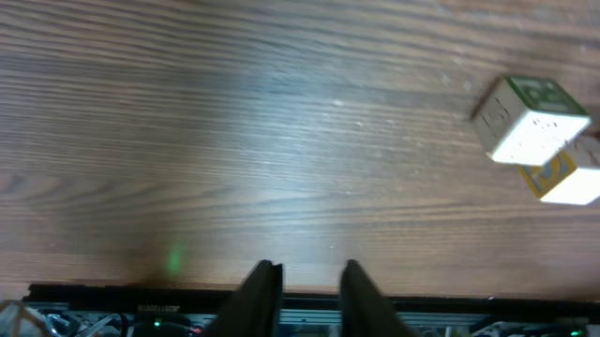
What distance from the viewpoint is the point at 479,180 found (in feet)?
0.686

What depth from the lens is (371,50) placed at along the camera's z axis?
0.138 meters

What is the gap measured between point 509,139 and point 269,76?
11.6 centimetres

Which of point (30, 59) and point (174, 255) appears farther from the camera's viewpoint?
point (174, 255)

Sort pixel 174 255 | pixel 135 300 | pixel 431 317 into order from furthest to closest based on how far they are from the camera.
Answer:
pixel 431 317
pixel 135 300
pixel 174 255

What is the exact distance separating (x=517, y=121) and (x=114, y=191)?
0.811 ft

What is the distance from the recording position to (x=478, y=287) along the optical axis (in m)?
0.361

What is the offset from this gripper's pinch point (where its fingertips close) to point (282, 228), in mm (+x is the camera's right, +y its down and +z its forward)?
(-14, 17, 162)

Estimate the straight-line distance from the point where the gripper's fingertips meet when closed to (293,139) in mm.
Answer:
99

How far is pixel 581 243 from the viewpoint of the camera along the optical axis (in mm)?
278

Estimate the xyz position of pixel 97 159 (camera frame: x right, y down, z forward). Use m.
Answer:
(-0.129, -0.006, 0.192)

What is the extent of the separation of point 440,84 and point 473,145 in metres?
0.056

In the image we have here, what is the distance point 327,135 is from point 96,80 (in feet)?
0.402

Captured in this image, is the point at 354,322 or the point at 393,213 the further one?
the point at 393,213

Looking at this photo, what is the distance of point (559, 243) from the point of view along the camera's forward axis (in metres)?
0.278

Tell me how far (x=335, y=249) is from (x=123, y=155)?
0.627 feet

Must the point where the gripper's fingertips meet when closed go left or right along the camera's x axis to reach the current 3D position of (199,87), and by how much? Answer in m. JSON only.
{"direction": "left", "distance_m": 0.050}

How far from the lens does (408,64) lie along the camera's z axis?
14.3cm

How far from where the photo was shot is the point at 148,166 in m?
0.197

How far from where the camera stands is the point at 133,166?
0.197 meters

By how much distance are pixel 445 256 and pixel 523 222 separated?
2.96 inches

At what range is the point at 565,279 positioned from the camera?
0.341 meters

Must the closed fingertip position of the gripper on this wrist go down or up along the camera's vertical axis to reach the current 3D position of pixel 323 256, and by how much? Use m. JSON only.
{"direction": "down", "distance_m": 0.051}

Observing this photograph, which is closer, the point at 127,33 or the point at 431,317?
the point at 127,33

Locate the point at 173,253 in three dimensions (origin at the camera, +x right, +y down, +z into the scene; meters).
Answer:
(-0.122, 0.081, 0.291)

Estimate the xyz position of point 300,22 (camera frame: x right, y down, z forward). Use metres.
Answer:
(0.000, -0.062, 0.129)

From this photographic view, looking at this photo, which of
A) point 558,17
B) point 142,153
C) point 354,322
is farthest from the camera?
point 142,153
